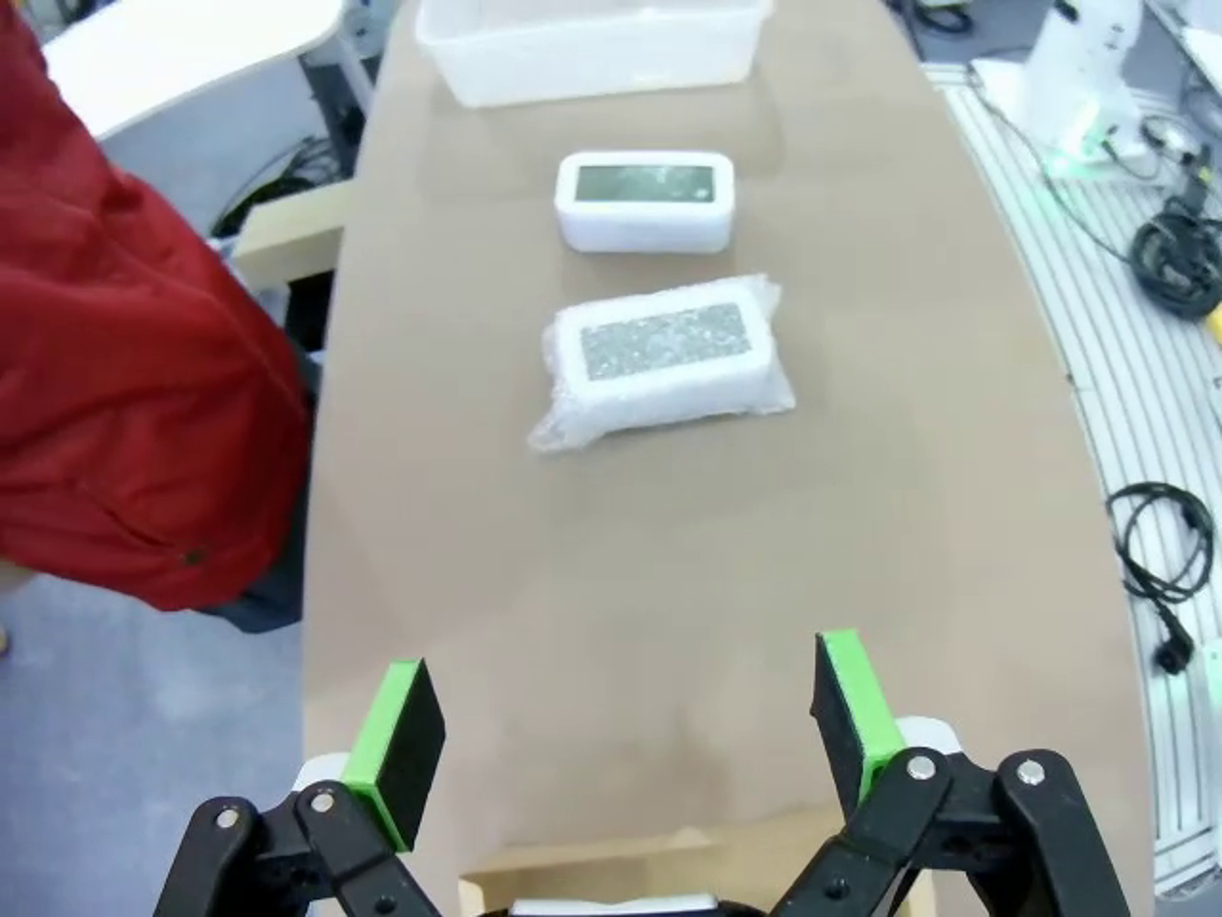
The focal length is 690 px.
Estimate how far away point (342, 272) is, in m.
0.561
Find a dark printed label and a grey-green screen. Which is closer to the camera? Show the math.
Dark printed label: at (663, 356), depth ≈ 44.4 cm
Grey-green screen: at (646, 184), depth ≈ 50.9 cm
Comparison: 44.4 < 50.9
Closer to the camera: dark printed label
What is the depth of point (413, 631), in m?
0.447
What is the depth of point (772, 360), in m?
0.440
